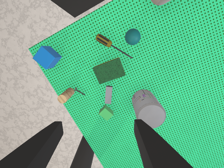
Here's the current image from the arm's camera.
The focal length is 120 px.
(1) Where along the depth axis is the cylinder near x=66, y=95, counting from the camera in cm?
Solution: 34.7
(2) What's the 3D distance the cylinder near x=66, y=95 to the sponge near x=109, y=71 in cm?
Solution: 14.6
(3) Depth to the ball near x=132, y=36, please. In cm, please.
Solution: 31.1
(4) Work out how far the screwdriver near x=107, y=42 is from the camera's viewpoint. In cm, please.
Solution: 33.9
